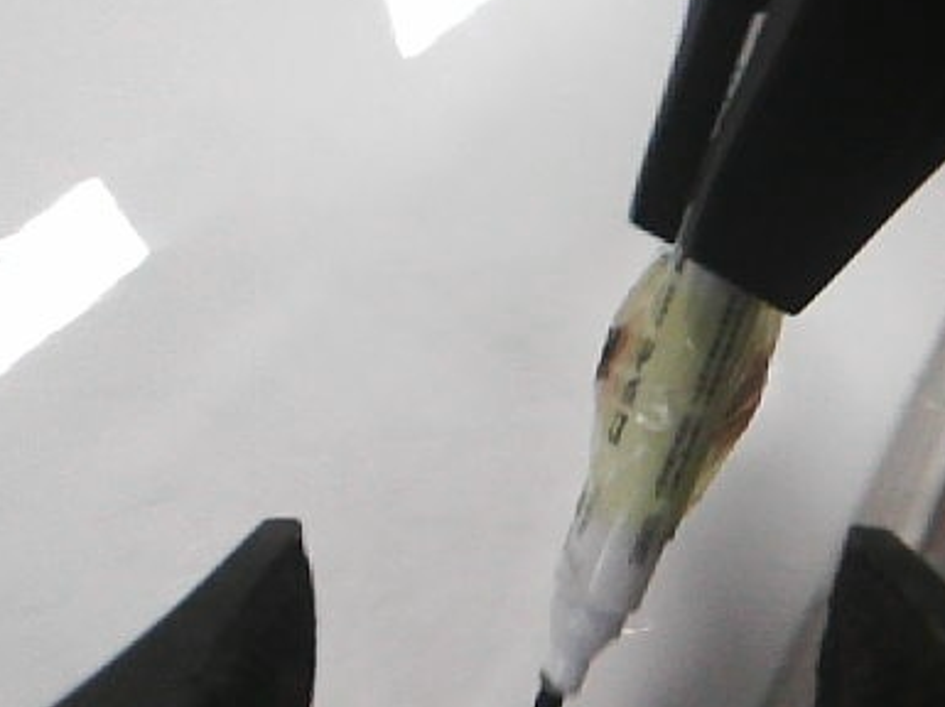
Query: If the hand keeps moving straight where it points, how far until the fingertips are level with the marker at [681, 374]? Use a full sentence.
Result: The marker at [681, 374] lies ahead of the gripper tips, along the gripper axis, by 6.8 cm.
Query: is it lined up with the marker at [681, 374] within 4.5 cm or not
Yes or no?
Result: Yes.
